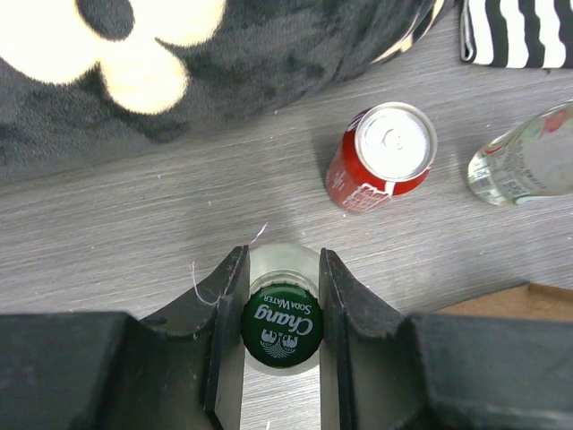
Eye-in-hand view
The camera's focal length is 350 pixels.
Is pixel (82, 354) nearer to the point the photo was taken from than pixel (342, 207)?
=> Yep.
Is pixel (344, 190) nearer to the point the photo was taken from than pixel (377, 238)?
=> Yep.
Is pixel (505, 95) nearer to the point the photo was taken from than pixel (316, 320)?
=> Nope.
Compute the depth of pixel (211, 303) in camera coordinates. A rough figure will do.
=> 87 mm.
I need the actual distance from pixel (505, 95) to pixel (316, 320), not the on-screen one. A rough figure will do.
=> 364 mm.
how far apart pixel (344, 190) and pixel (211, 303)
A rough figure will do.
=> 206 mm.
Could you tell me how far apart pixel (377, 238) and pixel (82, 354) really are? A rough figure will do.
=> 322 mm.
